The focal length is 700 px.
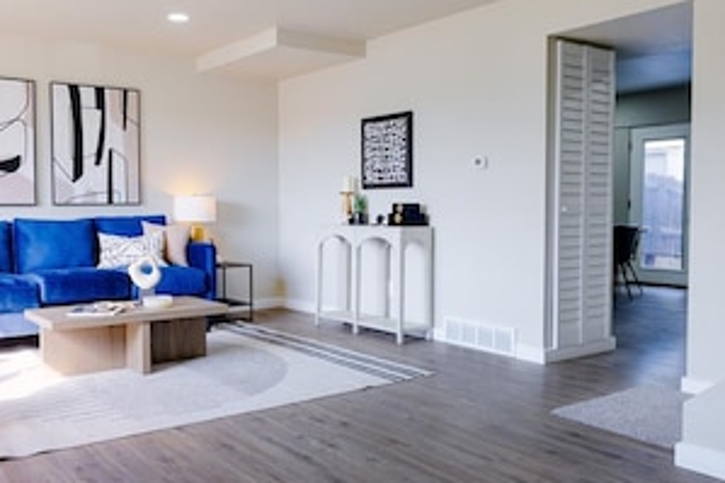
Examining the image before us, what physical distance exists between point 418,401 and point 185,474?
4.90 feet

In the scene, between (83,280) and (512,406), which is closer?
(512,406)

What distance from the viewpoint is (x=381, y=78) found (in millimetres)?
5992

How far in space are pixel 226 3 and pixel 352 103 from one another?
1.76 meters

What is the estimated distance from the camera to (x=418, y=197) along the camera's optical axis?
5686 millimetres

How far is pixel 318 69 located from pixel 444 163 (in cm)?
182

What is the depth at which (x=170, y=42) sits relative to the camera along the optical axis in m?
5.89

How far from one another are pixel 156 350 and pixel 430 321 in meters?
2.20

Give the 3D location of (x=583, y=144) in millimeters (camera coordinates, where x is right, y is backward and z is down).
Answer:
(1476, -5042, -666)

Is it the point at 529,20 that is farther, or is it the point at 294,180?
the point at 294,180

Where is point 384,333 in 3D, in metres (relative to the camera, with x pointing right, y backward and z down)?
(0.15, -5.70, 0.74)

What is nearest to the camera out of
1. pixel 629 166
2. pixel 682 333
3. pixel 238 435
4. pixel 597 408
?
pixel 238 435

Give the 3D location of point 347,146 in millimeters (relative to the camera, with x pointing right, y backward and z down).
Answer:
(-164, -6356, -857)

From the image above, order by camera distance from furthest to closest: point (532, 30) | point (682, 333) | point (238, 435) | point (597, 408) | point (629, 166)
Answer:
point (629, 166), point (682, 333), point (532, 30), point (597, 408), point (238, 435)

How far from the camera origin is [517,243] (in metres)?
4.99

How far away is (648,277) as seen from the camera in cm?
960

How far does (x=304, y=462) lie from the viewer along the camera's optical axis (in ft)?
9.40

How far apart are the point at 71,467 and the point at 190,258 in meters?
3.25

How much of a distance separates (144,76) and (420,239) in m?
2.93

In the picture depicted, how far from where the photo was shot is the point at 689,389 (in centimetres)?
408

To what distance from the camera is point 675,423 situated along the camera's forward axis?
3564 millimetres

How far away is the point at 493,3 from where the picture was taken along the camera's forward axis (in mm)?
5084
